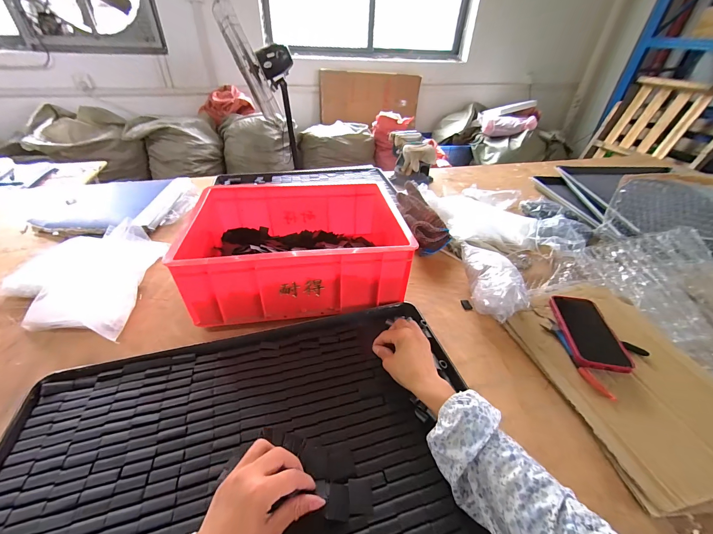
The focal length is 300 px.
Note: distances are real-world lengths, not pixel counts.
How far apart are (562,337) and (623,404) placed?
0.394 ft

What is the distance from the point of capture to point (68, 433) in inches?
15.21

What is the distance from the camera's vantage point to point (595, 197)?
0.986 m

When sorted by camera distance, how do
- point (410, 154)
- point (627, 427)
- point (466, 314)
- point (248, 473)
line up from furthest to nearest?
point (410, 154) > point (466, 314) > point (627, 427) > point (248, 473)

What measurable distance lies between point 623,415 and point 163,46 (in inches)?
117.79

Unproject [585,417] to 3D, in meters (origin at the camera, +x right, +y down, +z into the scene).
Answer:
(0.330, 0.217, 0.437)

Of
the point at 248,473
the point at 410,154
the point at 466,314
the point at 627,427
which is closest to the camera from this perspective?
the point at 248,473

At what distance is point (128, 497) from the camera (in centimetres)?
33.6

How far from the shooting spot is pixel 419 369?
403 millimetres

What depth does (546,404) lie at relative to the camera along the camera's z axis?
0.458 metres

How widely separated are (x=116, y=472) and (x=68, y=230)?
0.654 metres

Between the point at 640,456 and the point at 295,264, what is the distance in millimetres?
540

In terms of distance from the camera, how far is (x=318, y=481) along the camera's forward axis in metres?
0.341

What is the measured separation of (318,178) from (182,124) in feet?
5.155

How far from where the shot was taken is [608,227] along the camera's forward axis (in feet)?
2.521

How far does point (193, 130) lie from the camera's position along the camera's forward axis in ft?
6.860

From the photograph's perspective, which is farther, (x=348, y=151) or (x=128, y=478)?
(x=348, y=151)

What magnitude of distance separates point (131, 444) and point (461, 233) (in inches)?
30.29

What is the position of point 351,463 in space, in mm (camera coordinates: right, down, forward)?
(-6, 239, 367)

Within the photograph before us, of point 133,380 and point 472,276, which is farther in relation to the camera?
point 472,276

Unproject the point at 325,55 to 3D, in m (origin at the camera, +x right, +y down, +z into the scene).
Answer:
(-0.247, -1.702, 2.439)

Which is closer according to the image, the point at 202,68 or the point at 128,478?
the point at 128,478

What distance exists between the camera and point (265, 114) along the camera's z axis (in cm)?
181.7
